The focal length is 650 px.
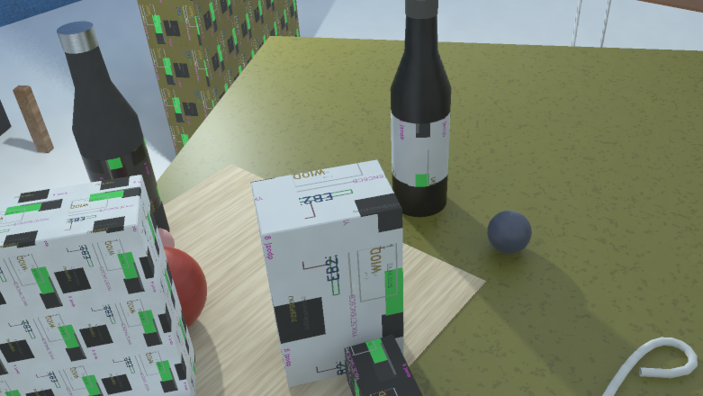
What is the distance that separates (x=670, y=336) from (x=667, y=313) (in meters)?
0.027

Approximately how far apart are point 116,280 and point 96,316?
35 millimetres

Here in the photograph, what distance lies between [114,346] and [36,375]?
5.9 centimetres

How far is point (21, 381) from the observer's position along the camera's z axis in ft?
1.505

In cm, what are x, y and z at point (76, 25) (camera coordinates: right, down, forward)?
(-23.7, -14.9, 56.7)

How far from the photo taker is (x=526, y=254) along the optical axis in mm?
644

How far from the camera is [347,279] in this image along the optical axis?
47.4cm

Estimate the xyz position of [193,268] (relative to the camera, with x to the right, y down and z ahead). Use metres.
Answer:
(-0.136, 0.061, 0.563)

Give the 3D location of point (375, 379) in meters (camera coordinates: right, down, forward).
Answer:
(0.018, 0.134, 0.480)

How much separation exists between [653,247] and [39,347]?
0.551 metres

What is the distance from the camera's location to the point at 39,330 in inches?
17.17

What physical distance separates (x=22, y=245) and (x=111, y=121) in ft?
0.726

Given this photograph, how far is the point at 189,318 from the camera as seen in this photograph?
555 mm

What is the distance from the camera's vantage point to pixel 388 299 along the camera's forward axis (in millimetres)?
496

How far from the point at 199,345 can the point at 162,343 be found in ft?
0.350

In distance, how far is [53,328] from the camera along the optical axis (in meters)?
0.437

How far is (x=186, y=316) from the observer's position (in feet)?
1.809

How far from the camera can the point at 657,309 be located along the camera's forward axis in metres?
0.575
